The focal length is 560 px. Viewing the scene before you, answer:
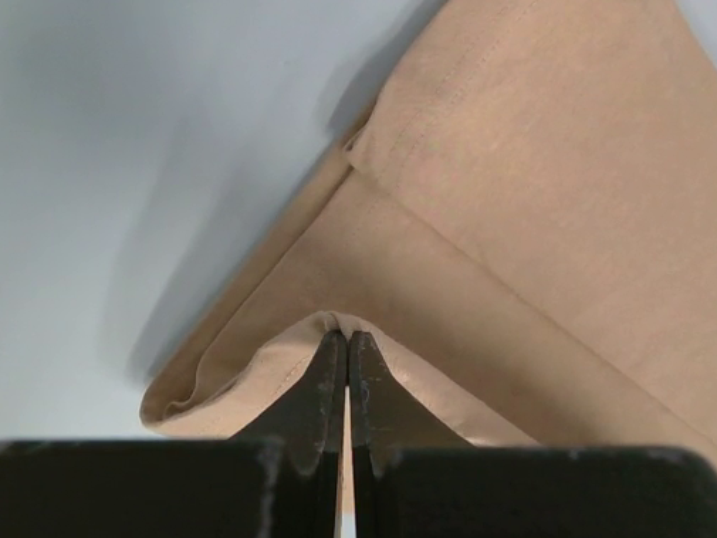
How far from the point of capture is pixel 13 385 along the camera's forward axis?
0.587ft

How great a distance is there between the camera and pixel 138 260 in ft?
0.576

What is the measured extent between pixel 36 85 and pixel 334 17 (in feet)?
0.279

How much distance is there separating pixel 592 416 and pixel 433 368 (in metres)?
0.103

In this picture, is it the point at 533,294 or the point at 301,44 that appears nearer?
the point at 301,44

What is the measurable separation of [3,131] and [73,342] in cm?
6.9

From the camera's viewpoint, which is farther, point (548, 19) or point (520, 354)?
point (520, 354)

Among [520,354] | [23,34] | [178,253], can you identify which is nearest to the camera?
[23,34]

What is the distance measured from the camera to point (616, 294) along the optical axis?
24.5 centimetres

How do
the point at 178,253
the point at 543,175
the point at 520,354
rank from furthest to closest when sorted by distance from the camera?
the point at 520,354
the point at 543,175
the point at 178,253

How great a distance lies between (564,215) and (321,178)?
0.330ft

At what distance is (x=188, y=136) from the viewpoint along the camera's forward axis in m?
0.165

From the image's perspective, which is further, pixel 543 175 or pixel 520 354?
pixel 520 354

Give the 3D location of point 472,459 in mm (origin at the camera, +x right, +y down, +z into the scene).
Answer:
(7, 12, 34)

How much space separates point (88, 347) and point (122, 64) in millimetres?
90

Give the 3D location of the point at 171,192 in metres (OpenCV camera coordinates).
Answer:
(-0.058, -0.023, 0.170)

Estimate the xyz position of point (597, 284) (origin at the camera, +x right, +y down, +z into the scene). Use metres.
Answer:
(0.103, 0.007, 0.239)

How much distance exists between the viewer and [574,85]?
0.198 m

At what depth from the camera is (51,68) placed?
0.148 meters

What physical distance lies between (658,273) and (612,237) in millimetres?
36

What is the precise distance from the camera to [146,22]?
150mm

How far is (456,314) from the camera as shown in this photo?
223mm

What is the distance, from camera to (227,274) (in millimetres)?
186
